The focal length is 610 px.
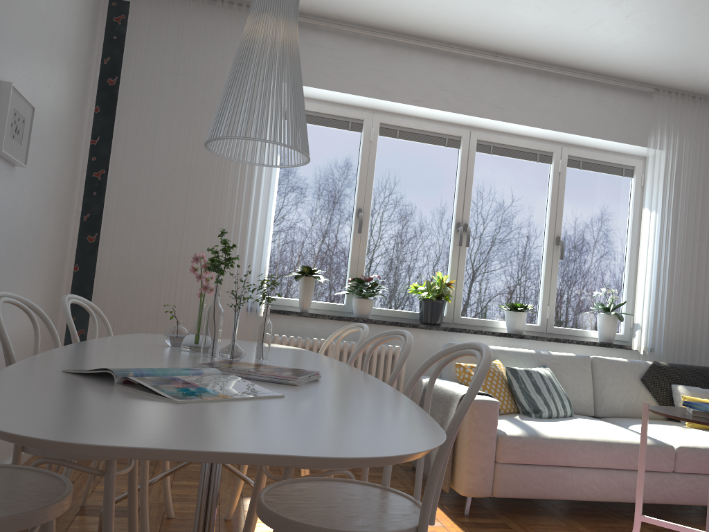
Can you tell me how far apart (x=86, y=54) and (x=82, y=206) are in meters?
0.90

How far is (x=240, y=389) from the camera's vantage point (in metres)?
1.25

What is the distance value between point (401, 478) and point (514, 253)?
76.5 inches

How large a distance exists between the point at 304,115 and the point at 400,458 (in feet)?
3.63

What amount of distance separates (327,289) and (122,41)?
209 cm

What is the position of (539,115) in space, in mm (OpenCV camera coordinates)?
(1356, -1181, 4494)

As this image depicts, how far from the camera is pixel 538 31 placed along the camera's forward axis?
13.1 feet

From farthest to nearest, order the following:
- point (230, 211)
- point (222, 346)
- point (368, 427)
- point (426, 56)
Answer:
point (426, 56), point (230, 211), point (222, 346), point (368, 427)

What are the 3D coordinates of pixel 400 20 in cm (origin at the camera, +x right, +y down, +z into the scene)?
(30, -169, 404)

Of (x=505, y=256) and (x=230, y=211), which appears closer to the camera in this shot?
(x=230, y=211)

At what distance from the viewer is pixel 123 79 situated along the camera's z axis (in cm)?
382

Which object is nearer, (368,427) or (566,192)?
(368,427)

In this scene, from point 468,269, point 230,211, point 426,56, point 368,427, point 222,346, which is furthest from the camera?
point 468,269

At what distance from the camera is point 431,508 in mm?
1326

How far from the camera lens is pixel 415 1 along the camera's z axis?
12.4 ft

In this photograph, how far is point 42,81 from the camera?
288cm

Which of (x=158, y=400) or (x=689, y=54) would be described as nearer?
(x=158, y=400)

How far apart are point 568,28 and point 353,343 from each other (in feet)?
7.98

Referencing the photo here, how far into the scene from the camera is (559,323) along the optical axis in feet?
15.6

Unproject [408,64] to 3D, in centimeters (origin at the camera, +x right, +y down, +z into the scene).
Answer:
(38, -149, 429)

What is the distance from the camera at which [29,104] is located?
260 centimetres

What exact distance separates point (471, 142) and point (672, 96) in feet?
5.16

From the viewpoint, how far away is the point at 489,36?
4.13 m
